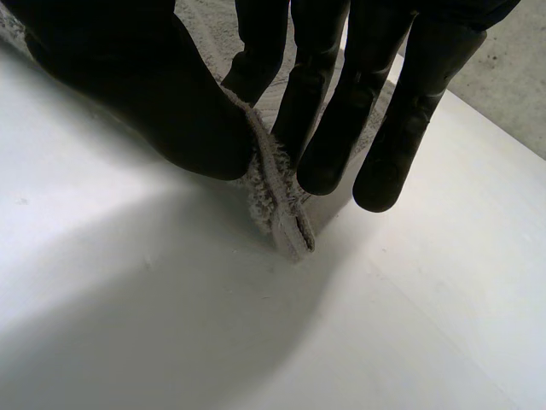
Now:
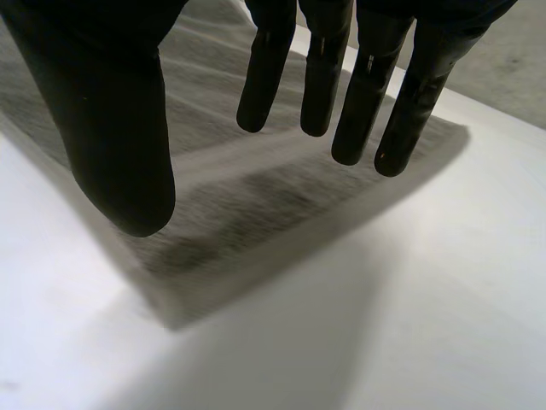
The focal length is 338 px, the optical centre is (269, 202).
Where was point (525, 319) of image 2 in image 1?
[408, 287]
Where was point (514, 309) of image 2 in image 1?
[400, 276]
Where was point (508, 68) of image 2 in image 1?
[487, 64]
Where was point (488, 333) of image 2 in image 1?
[363, 292]
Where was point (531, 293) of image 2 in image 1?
[424, 266]
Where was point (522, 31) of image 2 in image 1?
[508, 27]
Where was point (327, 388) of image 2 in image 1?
[159, 309]
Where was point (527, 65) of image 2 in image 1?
[505, 64]
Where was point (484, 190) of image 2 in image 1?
[420, 168]
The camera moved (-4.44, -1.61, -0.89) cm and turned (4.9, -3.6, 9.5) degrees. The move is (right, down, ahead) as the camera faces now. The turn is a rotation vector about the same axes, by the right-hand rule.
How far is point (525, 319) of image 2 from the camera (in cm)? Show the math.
Match in image 1: (408, 287)
Lens distortion: small
Corrected for the turn = (408, 287) rotated by (-4.9, 3.6, -9.5) degrees = (452, 294)
Disparity in x = 452 − 525 = -73 px
Pixels from centre = 452 − 269 = 183 px
Depth = (focal length × move right − pixels from centre × move ahead) / disparity = (338 × (-4.44) − 183 × (-0.89)) / (-73) = (-1500.72 − (-162.87)) / (-73) = -1337.85 / (-73) = 18.3 cm
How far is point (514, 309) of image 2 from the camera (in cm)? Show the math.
Match in image 1: (400, 276)
Lens distortion: small
Corrected for the turn = (400, 276) rotated by (-4.9, 3.6, -9.5) degrees = (442, 284)
Disparity in x = 442 − 514 = -72 px
Pixels from centre = 442 − 269 = 173 px
Depth = (focal length × move right − pixels from centre × move ahead) / disparity = (338 × (-4.44) − 173 × (-0.89)) / (-72) = (-1500.72 − (-153.97)) / (-72) = -1346.75 / (-72) = 18.7 cm
